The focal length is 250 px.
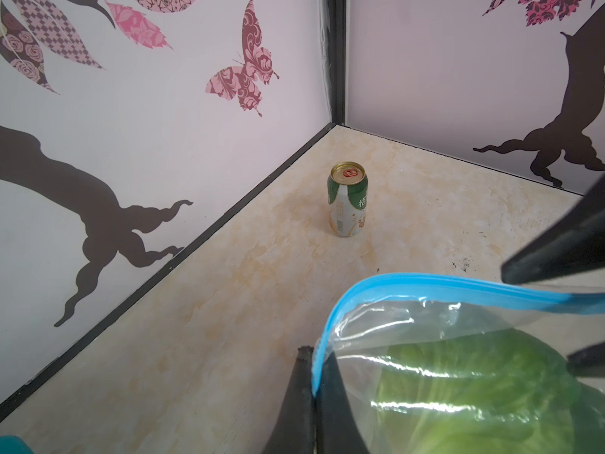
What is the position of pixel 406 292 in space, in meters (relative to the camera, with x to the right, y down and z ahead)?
(0.048, 0.027, 0.114)

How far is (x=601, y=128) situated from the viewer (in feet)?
1.406

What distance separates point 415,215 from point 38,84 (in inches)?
21.93

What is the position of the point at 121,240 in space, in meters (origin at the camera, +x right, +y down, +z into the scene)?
(-0.291, 0.018, 0.423)

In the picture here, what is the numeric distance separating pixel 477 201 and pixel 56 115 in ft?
2.160

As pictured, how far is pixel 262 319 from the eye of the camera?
0.383 meters

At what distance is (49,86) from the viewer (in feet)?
0.981

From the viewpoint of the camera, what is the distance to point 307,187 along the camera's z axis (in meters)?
0.555

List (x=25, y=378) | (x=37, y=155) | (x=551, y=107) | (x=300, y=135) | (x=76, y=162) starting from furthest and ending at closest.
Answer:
(x=300, y=135) > (x=551, y=107) > (x=25, y=378) > (x=76, y=162) > (x=37, y=155)

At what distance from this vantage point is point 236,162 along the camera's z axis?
54.9 centimetres

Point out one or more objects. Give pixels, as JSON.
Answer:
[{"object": "zip-top bag", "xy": [377, 328]}]

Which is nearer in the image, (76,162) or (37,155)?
(37,155)

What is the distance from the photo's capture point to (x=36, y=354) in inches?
15.17

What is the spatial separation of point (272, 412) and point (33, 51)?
1.511 ft

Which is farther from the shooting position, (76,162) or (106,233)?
(106,233)

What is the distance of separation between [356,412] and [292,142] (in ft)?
1.912

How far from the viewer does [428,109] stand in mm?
592

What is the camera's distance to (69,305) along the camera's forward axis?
396 millimetres
